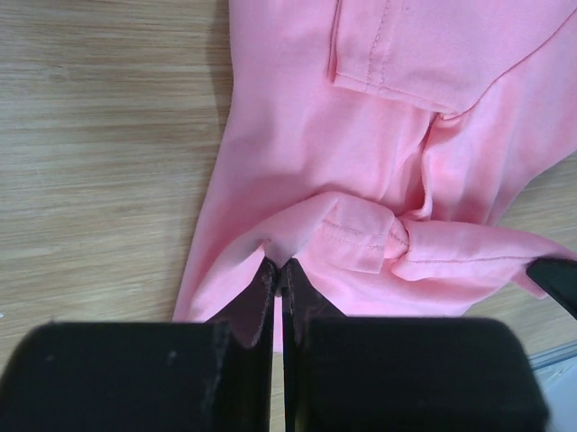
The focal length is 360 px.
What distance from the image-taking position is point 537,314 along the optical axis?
435 millimetres

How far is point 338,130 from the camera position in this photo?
161 millimetres

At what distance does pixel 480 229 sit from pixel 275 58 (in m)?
0.16

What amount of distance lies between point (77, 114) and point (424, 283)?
0.705ft

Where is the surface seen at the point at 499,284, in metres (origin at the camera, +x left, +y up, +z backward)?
(-0.142, -0.045, -0.238)

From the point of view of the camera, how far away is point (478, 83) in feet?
0.52

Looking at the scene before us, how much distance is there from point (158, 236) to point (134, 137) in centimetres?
5.4

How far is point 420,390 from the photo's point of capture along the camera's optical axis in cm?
3.0

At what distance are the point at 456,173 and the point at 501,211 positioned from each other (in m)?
0.07

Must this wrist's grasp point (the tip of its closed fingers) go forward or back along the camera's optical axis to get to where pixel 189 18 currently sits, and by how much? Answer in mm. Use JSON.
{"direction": "back", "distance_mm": 28}

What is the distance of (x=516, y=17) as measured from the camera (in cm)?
15.1

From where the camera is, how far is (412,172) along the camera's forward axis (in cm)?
19.4

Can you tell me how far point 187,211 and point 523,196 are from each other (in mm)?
238

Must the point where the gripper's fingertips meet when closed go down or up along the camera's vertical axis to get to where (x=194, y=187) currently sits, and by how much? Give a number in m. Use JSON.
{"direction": "up", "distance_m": 0.032}

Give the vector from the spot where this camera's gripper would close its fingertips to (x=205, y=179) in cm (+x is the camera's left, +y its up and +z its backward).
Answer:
(3.6, 3.6, -1.5)

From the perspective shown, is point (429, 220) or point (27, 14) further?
point (429, 220)

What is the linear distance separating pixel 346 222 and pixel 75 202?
5.07 inches

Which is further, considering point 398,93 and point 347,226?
point 347,226

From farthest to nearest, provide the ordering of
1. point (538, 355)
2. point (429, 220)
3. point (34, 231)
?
point (538, 355) > point (429, 220) > point (34, 231)

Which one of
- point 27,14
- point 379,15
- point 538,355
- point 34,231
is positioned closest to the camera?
point 27,14

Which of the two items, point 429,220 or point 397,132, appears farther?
point 429,220

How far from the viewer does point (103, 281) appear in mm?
184

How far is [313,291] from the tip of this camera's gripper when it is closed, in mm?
49

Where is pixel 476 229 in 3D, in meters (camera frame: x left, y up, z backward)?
(-0.113, -0.007, -0.212)

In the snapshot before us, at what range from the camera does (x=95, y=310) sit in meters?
0.20

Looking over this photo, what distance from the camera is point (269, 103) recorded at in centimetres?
14.4

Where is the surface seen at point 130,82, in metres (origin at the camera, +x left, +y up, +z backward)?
(0.058, 0.050, -0.128)
